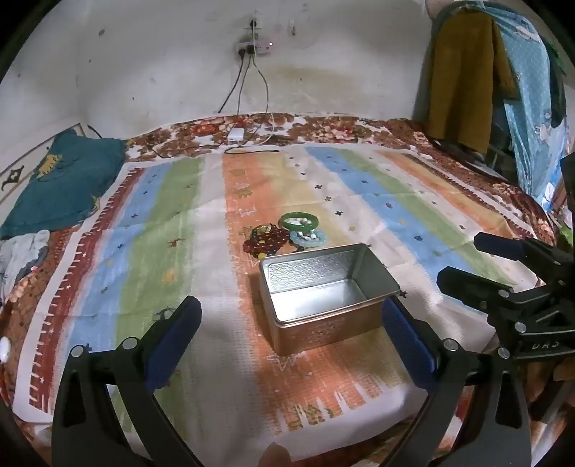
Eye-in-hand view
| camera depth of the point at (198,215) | 41.5 cm |
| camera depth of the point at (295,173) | 60.8 cm |
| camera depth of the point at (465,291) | 9.4 cm |
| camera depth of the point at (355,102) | 107.3 cm |
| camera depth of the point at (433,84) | 86.0 cm |
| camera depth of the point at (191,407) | 15.2 cm |
